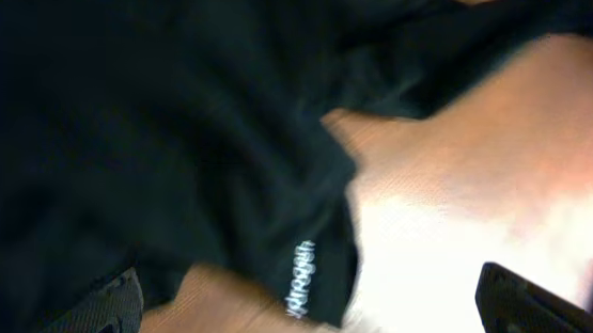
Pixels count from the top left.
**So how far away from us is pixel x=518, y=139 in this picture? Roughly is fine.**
378 mm

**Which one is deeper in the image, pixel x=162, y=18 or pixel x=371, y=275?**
pixel x=371, y=275

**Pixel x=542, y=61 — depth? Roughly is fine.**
452 mm

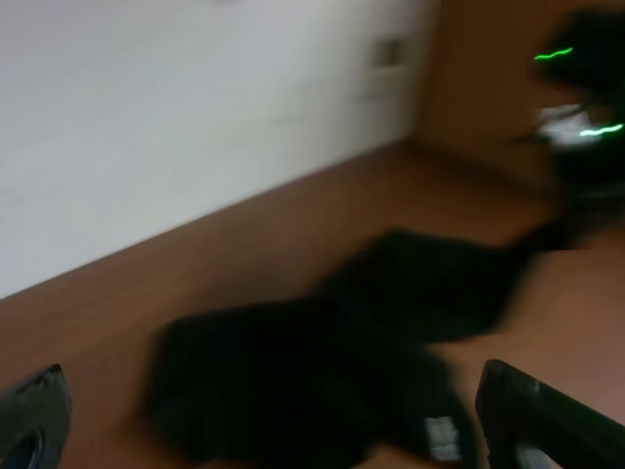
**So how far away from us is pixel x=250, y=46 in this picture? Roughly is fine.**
637 mm

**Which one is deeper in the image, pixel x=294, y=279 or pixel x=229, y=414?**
pixel x=294, y=279

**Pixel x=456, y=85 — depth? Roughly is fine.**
967 mm

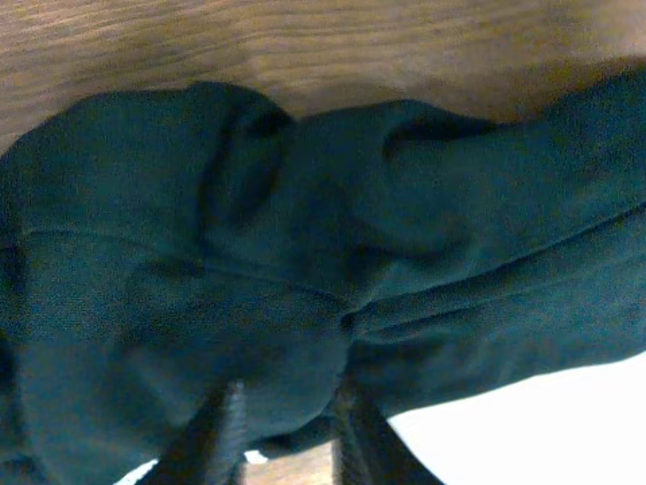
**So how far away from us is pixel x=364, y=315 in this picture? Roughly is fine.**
223 mm

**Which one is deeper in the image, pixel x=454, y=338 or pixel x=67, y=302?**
pixel x=454, y=338

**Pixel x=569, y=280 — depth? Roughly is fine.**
249 mm

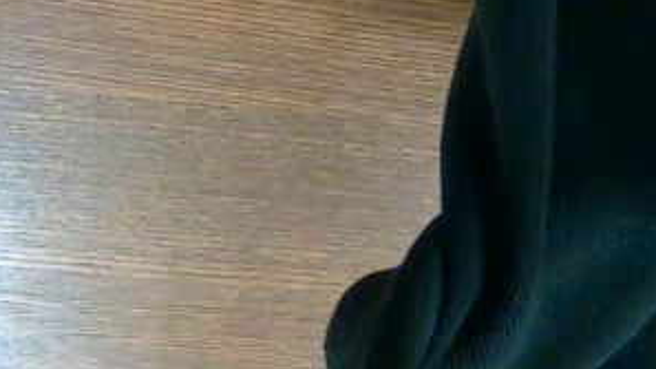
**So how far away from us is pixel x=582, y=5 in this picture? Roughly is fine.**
217 mm

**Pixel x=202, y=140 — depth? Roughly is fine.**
257 mm

